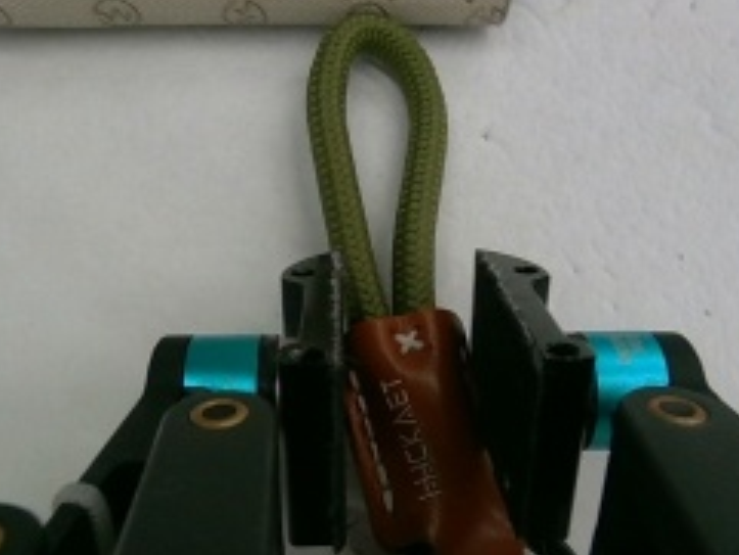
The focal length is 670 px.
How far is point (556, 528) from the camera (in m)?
0.083
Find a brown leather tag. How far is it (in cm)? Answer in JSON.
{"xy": [433, 501], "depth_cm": 8.9}
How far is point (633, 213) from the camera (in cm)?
12.6
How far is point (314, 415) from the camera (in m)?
0.079
